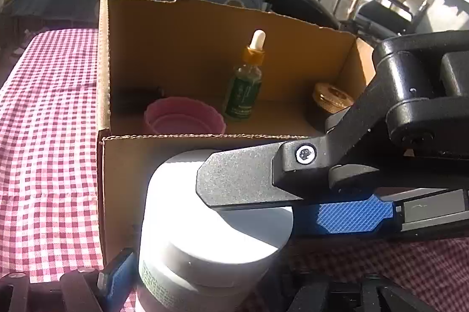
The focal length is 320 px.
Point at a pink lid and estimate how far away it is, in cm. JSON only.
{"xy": [176, 114], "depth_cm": 28.4}
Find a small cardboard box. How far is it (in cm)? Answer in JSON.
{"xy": [183, 47], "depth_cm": 28.8}
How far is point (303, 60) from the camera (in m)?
0.328
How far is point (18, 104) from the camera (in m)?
0.270
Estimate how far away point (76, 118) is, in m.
0.272
